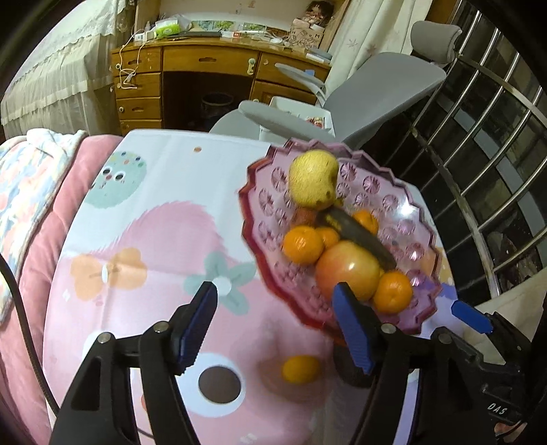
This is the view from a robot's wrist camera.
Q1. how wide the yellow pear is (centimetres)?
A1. About 5.7 centimetres

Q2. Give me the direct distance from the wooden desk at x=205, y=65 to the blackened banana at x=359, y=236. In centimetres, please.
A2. About 105.5 centimetres

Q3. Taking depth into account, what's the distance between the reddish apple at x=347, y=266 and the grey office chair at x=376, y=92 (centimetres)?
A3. About 54.7 centimetres

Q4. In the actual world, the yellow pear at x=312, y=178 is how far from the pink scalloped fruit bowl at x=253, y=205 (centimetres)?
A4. About 7.3 centimetres

